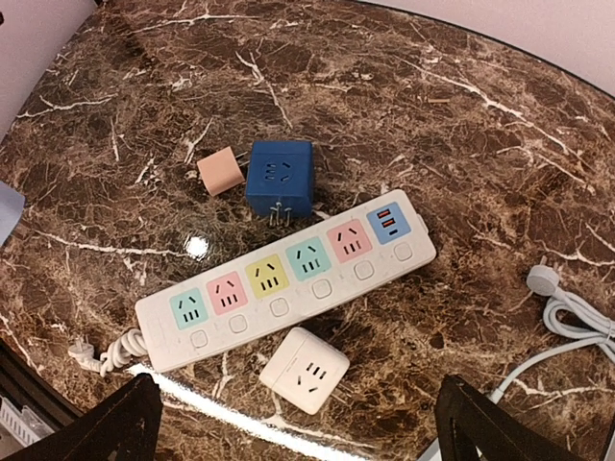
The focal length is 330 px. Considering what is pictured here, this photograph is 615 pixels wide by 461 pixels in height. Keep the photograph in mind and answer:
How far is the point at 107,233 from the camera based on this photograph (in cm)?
36.8

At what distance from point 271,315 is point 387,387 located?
135mm

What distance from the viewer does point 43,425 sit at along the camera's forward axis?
0.297m

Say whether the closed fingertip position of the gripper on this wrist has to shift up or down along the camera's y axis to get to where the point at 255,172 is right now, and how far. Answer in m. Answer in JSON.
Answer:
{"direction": "up", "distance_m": 0.107}

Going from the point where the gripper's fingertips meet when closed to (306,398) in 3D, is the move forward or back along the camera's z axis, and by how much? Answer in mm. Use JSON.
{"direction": "forward", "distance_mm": 150}

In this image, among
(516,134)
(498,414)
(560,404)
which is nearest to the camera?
(498,414)

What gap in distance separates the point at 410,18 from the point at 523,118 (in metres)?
0.233

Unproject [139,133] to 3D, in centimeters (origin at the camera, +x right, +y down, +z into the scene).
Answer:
(-21.9, -13.4, 40.7)

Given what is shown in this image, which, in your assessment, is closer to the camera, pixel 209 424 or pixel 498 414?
pixel 498 414

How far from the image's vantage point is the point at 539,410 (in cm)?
25.8

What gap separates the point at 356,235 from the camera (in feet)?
1.003

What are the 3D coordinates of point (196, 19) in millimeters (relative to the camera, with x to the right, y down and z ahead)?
(-176, -366, 471)

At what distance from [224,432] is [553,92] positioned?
0.632 meters

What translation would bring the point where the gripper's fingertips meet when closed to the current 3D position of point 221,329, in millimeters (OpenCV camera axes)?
(-72, 40, 199)

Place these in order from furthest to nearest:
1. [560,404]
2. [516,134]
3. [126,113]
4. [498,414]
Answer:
[126,113]
[516,134]
[560,404]
[498,414]

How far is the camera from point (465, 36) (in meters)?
0.407

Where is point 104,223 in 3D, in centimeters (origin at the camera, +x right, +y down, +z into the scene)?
(-24.9, -1.0, 37.3)

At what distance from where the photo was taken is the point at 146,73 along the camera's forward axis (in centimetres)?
44.3

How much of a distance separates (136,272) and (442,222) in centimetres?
34.7

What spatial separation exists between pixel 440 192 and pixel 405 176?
43 mm

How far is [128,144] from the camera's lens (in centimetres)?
40.4

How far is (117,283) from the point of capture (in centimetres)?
34.8

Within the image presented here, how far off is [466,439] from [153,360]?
29.6cm

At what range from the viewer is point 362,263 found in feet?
0.973

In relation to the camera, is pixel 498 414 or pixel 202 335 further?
pixel 202 335

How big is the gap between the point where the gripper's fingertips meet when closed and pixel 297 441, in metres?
0.245

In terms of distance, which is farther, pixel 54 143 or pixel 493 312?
pixel 54 143
